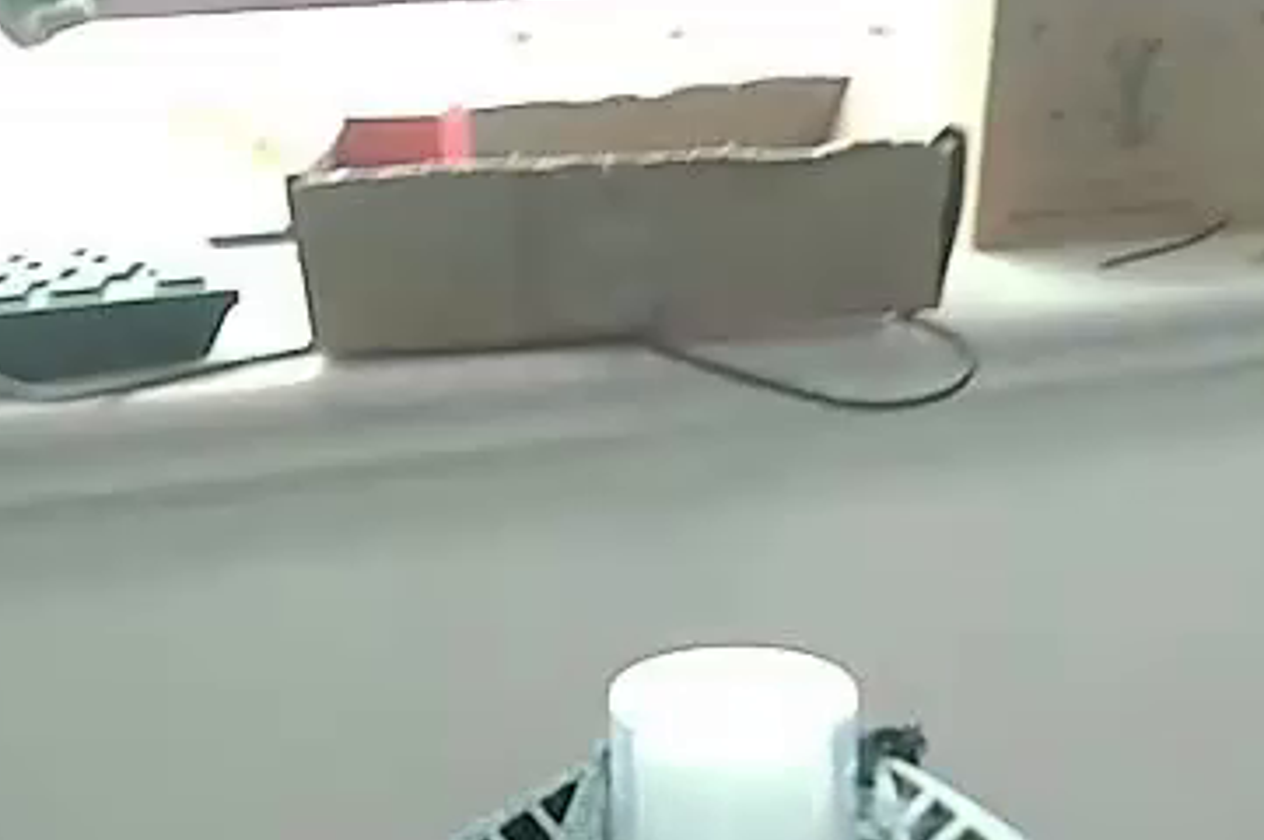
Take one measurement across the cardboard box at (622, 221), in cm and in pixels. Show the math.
True size ≈ 17.7 cm
Edges: (301, 254), (953, 189)
Apparent size = sqrt((953 - 301)^2 + (254 - 189)^2) = 655 px
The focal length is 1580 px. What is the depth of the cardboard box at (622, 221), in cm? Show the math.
Depth = focal length * true size / apparent size = 1580 * 17.7 / 655 = 42.7 cm
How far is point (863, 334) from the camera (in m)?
0.467
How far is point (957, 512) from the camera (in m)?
0.546
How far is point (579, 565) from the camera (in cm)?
51.3
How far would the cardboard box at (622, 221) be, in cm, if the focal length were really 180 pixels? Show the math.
Depth = focal length * true size / apparent size = 180 * 17.7 / 655 = 4.9 cm
